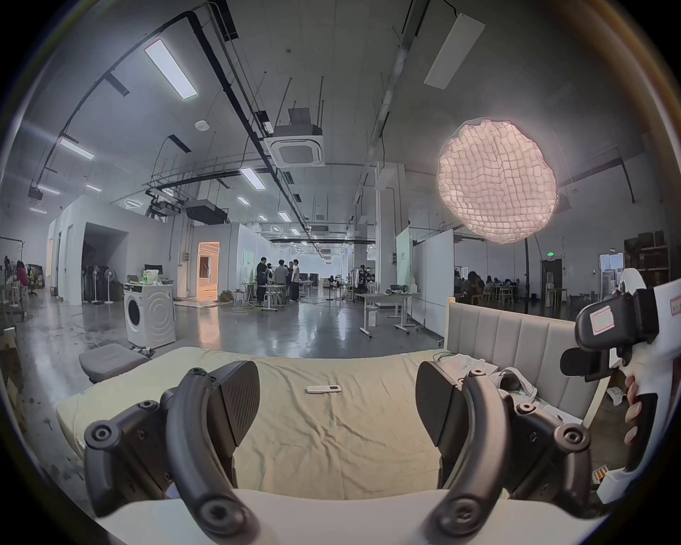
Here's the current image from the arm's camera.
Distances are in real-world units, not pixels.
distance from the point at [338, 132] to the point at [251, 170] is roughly 2.78 m
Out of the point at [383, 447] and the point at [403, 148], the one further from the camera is the point at [403, 148].
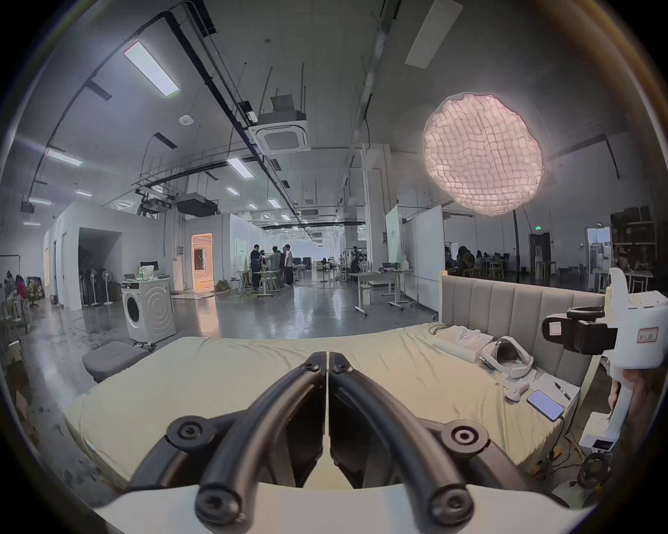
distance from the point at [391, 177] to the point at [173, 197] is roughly 7.84 m
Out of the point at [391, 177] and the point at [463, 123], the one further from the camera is the point at [391, 177].
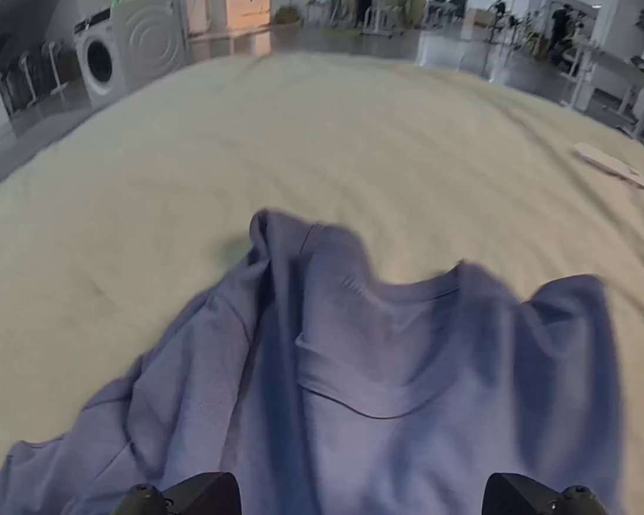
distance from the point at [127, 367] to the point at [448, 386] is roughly 0.18 m
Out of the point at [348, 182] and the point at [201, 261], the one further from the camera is the point at [348, 182].
